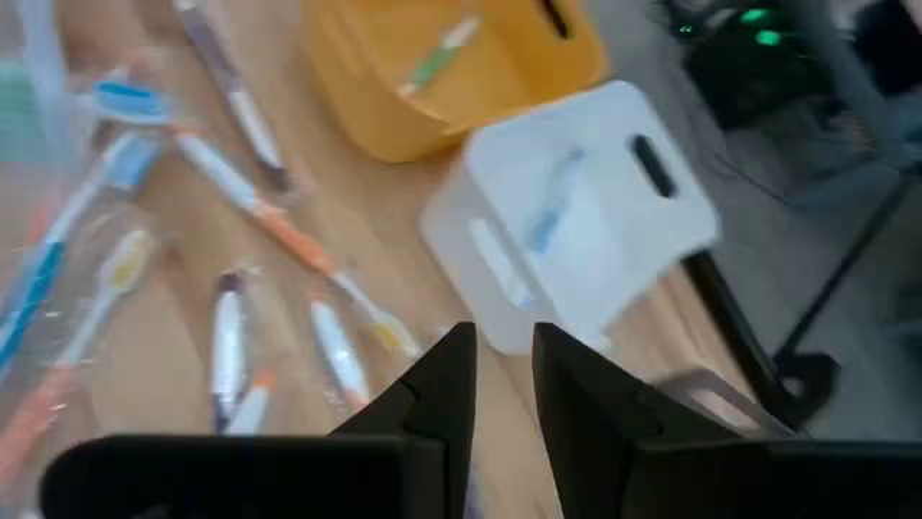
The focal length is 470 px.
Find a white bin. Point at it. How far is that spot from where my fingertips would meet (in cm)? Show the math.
Where the fingertips would meet: pixel (506, 341), depth: about 10.9 cm
White bin: pixel (555, 229), depth: about 36.8 cm
Ahead = object depth - fingertip depth = 36.8 - 10.9 = 25.9 cm
Right of the fingertips: about 6.4 cm
Down from the fingertips: about -4.4 cm
Straight-line distance = sqrt(ahead^2 + right^2 + down^2) = sqrt(25.9^2 + 6.4^2 + (-4.4)^2) = 27.0 cm
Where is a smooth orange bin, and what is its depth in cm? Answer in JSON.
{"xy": [529, 59], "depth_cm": 39.3}
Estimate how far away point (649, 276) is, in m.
0.337
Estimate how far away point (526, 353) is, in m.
0.325
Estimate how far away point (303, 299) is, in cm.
25.7
